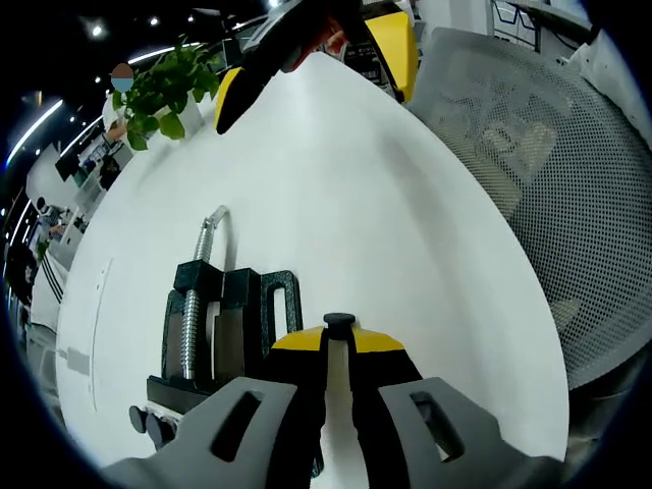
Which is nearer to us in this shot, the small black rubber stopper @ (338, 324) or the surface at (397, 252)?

The small black rubber stopper @ (338, 324).

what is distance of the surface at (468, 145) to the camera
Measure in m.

Around 0.200 m.

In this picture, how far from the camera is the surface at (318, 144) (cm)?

Around 25.9 cm.

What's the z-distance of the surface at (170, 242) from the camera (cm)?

Around 21.1 cm.

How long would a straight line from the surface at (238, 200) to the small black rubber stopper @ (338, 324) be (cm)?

Around 17.9 cm.

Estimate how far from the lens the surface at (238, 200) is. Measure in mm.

Around 224 mm.

